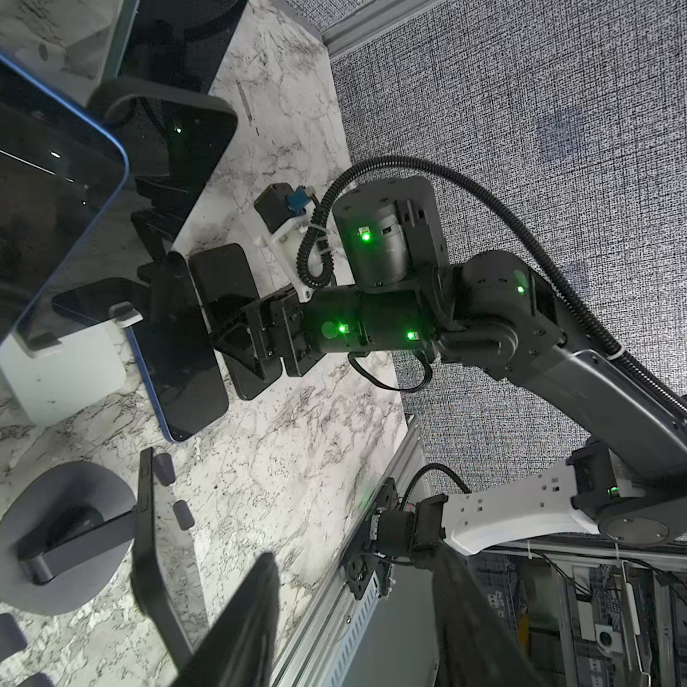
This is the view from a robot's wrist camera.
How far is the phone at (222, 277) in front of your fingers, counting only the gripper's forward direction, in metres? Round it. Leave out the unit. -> 0.32
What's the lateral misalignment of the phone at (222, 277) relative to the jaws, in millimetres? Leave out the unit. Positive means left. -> +129
